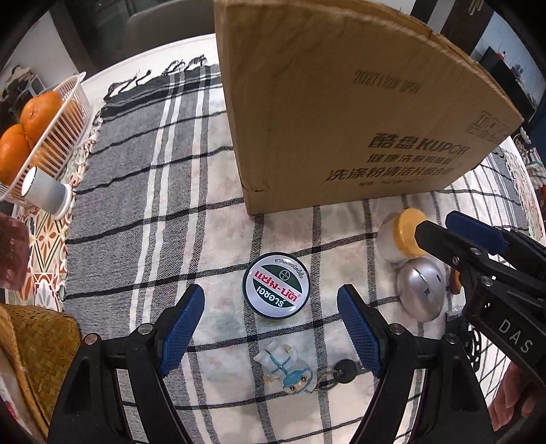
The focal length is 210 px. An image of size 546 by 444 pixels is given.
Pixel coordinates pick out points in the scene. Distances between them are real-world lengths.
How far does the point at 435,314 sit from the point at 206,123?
298 millimetres

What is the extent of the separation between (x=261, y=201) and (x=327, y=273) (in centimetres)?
7.8

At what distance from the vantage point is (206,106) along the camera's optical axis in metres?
0.211

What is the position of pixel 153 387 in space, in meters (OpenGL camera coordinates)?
(-0.037, -0.048, -0.044)

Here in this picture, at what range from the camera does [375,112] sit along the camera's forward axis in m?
0.068

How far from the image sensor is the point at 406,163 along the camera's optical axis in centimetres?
11.5

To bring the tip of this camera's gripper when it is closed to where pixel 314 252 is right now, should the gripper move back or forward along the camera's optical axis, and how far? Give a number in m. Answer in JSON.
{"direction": "forward", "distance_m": 0.038}

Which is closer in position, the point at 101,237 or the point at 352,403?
the point at 352,403

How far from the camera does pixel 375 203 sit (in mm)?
183

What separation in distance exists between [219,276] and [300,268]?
0.207 ft

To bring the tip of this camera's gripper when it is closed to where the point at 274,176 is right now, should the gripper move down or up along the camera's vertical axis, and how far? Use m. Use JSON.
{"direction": "up", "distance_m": 0.065}

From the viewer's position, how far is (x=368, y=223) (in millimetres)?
177

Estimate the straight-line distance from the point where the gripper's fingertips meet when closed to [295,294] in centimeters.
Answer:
2.2

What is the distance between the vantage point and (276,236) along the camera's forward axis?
171 mm

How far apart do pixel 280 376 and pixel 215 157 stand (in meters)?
0.196

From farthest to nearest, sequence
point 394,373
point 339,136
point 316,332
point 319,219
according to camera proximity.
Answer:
point 319,219, point 316,332, point 339,136, point 394,373

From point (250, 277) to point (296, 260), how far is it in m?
0.035

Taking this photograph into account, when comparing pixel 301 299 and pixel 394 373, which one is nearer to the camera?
pixel 394 373

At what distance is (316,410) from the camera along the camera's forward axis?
130 mm

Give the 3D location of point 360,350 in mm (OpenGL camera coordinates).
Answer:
(39, -51, -74)

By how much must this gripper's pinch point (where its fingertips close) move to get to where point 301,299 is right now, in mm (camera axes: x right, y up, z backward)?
(22, -12, -10)

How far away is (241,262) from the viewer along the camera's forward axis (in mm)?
164

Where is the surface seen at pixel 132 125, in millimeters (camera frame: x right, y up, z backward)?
(-180, 138, -203)

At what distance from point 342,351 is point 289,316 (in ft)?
0.203

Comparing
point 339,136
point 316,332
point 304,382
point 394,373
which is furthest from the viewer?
point 316,332

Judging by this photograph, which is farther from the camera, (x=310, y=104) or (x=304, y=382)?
(x=304, y=382)

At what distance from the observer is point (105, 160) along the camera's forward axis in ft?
0.617
